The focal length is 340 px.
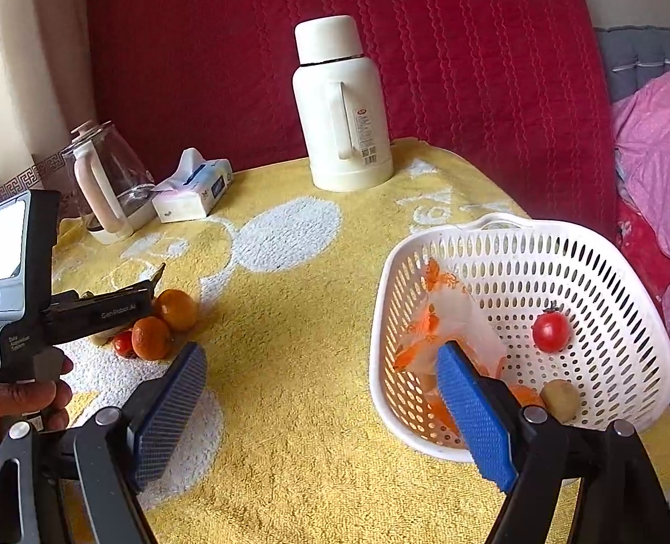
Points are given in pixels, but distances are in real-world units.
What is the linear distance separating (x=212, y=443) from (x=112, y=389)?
0.407 feet

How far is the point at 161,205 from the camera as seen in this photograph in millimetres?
478

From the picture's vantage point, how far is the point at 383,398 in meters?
0.14

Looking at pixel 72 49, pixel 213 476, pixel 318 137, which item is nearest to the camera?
pixel 213 476

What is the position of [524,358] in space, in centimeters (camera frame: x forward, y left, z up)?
(20.8, -13.4, -6.2)

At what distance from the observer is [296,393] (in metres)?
0.23

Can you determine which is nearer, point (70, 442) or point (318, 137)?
point (70, 442)

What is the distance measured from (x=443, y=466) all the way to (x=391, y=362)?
0.244 feet

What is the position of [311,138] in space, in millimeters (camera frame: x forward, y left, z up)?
(452, 32, 187)

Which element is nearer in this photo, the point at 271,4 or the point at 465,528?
the point at 465,528

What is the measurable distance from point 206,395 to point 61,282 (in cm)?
36.7

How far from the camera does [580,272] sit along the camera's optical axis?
20.2 centimetres

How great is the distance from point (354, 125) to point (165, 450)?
0.42 metres

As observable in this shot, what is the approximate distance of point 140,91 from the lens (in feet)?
2.91

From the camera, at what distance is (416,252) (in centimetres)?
22.7

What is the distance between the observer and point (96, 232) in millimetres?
474

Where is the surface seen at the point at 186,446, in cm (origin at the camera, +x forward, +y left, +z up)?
(20.1, 10.2, -12.4)

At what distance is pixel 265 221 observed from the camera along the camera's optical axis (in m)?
0.43

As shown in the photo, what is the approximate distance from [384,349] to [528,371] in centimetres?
11.8

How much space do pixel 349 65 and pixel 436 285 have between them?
328mm

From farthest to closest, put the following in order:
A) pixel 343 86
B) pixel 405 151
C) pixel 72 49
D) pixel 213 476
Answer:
pixel 72 49 → pixel 405 151 → pixel 343 86 → pixel 213 476

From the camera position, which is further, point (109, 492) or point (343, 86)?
point (343, 86)

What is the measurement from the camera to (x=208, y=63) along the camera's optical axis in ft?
2.77
